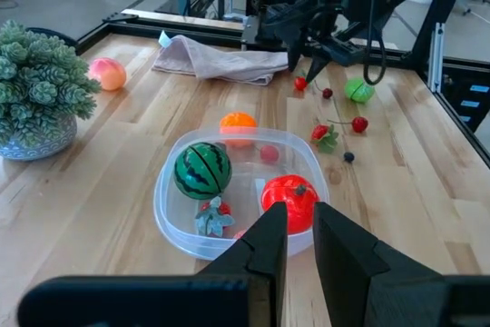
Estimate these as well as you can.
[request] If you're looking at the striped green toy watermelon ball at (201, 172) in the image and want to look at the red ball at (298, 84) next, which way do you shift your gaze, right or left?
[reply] right
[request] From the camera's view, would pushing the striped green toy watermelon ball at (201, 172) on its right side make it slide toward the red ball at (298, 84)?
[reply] no
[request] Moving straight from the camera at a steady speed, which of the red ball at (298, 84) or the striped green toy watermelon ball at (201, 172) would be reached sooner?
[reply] the striped green toy watermelon ball
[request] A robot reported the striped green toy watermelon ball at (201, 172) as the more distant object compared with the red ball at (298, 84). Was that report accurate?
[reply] no
